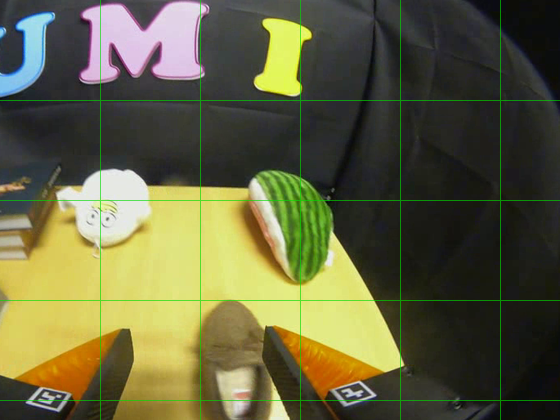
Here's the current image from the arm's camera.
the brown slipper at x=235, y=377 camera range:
25 cm
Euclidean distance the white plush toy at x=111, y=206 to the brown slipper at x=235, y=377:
40 cm
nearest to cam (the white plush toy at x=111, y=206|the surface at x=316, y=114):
the white plush toy at x=111, y=206
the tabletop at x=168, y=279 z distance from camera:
42 cm
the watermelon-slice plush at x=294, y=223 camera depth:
47 cm
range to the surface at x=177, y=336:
33 cm
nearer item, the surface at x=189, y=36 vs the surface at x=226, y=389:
the surface at x=226, y=389
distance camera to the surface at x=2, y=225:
28 cm
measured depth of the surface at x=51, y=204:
48 cm
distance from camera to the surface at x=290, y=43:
70 cm
